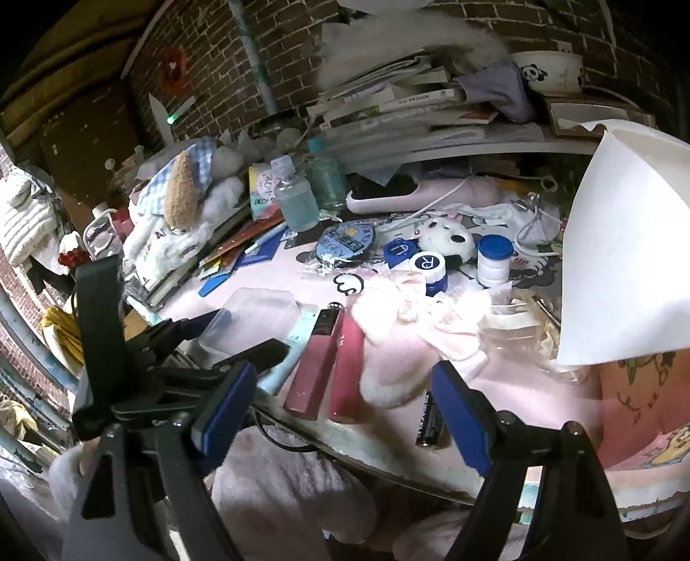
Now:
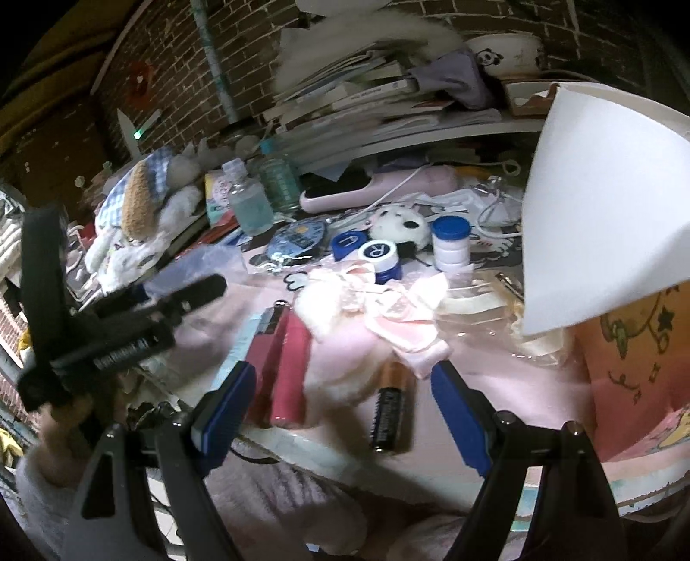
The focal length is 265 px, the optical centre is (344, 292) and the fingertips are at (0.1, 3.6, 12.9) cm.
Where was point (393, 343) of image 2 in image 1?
[441, 351]
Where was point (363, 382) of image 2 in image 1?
[414, 384]
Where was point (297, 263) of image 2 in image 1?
[348, 265]
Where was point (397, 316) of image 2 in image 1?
[446, 327]
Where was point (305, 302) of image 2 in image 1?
[362, 308]
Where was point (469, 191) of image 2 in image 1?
[509, 206]
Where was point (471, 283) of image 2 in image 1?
[510, 302]
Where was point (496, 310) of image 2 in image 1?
[529, 329]
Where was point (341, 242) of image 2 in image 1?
[392, 250]
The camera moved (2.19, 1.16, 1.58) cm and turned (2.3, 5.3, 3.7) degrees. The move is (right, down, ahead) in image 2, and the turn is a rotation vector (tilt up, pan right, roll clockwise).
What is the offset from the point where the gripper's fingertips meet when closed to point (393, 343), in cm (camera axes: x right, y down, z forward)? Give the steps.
In image 1: (441, 351)
Lens distortion: too large to triangulate
Estimated depth ≈ 14.2 cm
Right of the camera = (x - centre x) * depth / focal length = (393 - 344) * 14.2 / 265 = 2.6 cm
Down from the camera = (y - centre y) * depth / focal length = (343 - 292) * 14.2 / 265 = 2.7 cm
Offset = (right, down, depth) - fingertips = (2.6, 2.7, 14.2) - (0.1, 3.6, 12.9) = (2.5, -0.9, 1.3) cm
Would the fingertips close on that exact spot? maybe
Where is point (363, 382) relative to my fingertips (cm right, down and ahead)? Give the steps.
In image 1: (414, 384)
Lens distortion: too large to triangulate
Estimated depth ≈ 13.6 cm
Right of the camera ≈ 1.0 cm
Down from the camera ≈ 4.9 cm
Offset = (right, down, depth) - fingertips = (1.0, 4.9, 13.6) - (0.1, 3.6, 12.9) = (0.9, 1.3, 0.7) cm
Would the fingertips close on that exact spot? maybe
